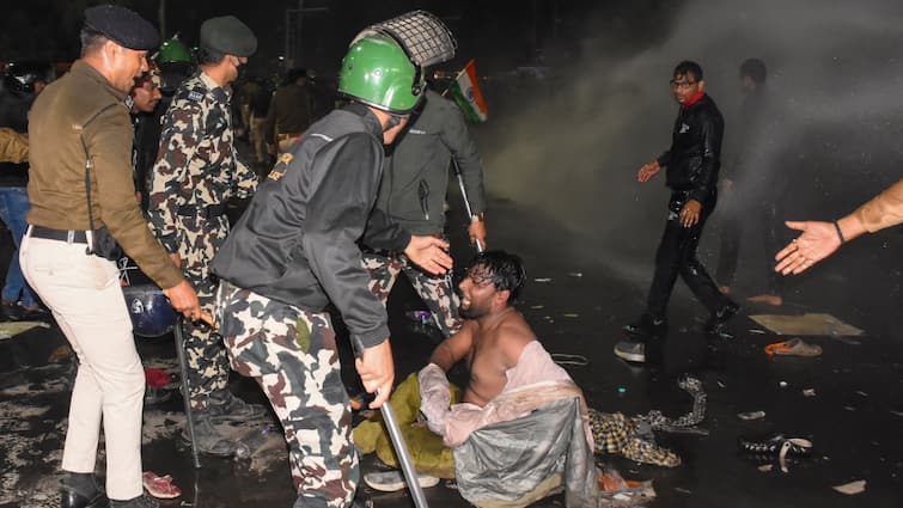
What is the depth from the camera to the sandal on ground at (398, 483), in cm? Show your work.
Edges: (364, 480), (439, 480)
Actual size across the line of sight: about 40.0 cm
Size in the image = 439 - 364 = 75 px
Focal length: about 820 px
Depth = focal length * actual size / size in the image = 820 * 40.0 / 75 = 437.3 cm
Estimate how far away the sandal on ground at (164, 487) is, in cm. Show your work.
Edges: (142, 483), (181, 491)
Actual size across the line of sight: about 20.6 cm
Size in the image = sqrt((181 - 142)^2 + (491 - 483)^2) = 40 px
Depth = focal length * actual size / size in the image = 820 * 20.6 / 40 = 422.3 cm
